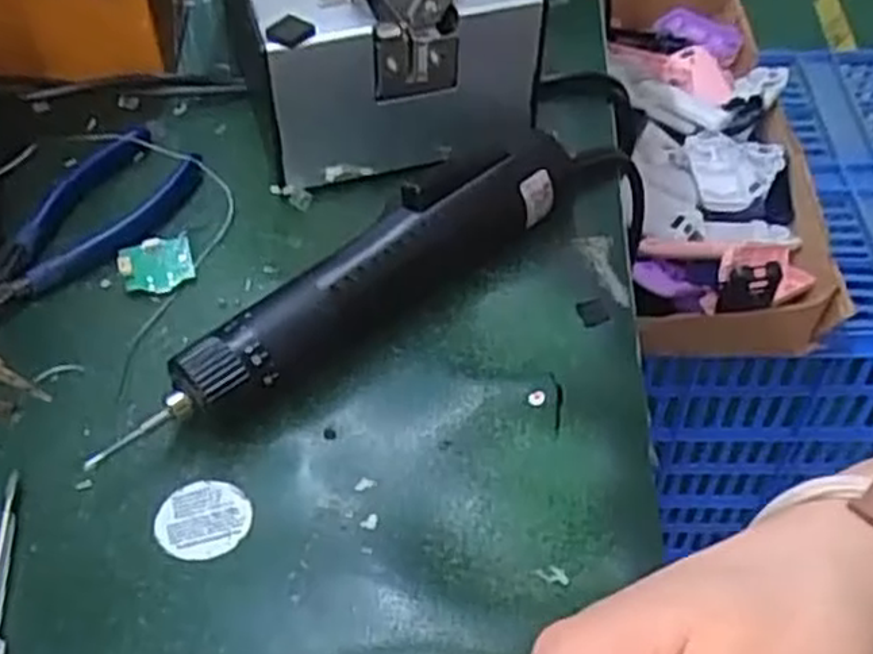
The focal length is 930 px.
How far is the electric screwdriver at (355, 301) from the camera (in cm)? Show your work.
Opposite edges: (84, 464), (567, 153)
Physical span across the view ≈ 23.3 cm
Span in pixels = √((567 − 84)² + (464 − 153)²) = 574 px
Distance from the camera = focal length × physical span / span in pixels = 930 × 23.3 / 574 = 37.8 cm
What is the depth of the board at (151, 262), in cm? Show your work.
Opposite edges: (120, 276), (193, 257)
Physical span across the view ≈ 3.3 cm
Span in pixels = √((193 − 120)² + (276 − 257)²) = 75 px
Distance from the camera = focal length × physical span / span in pixels = 930 × 3.3 / 75 = 40.9 cm
